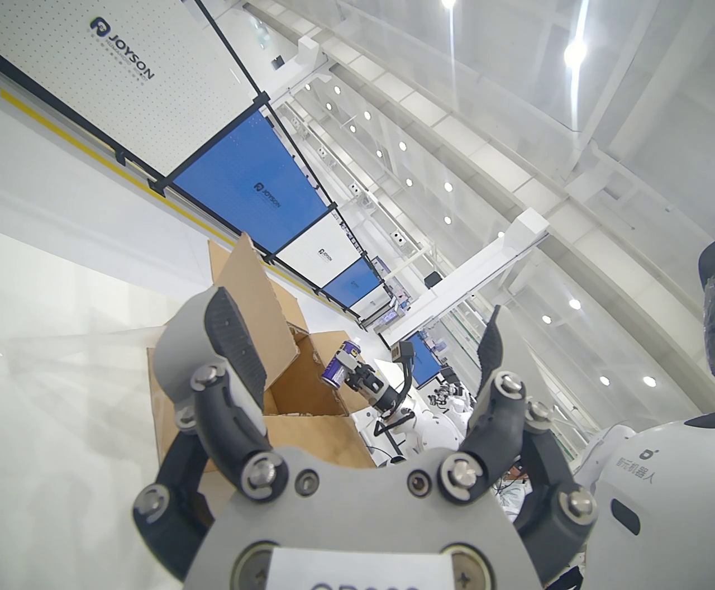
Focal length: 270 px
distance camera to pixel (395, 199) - 10.31 m
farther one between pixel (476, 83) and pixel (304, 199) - pixel (476, 83)
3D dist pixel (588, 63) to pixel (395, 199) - 6.45 m
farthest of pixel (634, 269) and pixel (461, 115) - pixel (461, 115)
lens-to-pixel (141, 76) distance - 1.56 m
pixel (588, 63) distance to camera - 5.28 m
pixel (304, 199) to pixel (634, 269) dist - 8.15 m
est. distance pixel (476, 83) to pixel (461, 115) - 1.00 m
